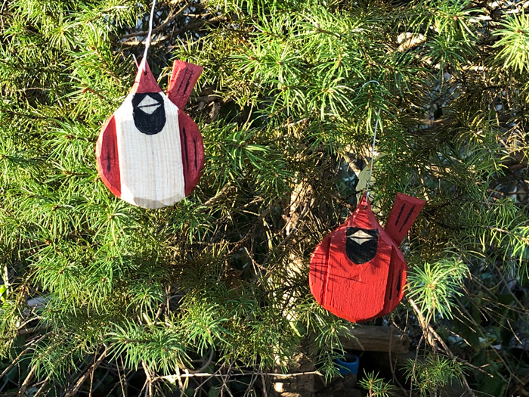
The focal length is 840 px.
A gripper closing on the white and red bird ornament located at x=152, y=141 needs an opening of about 0.06 m.
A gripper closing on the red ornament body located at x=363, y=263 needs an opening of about 0.06 m.
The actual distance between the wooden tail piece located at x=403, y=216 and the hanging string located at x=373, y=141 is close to 0.06 m.
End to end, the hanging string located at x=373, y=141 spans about 0.09 m.
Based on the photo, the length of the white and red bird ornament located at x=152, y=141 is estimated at 0.09 m.
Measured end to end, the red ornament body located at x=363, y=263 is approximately 0.09 m.
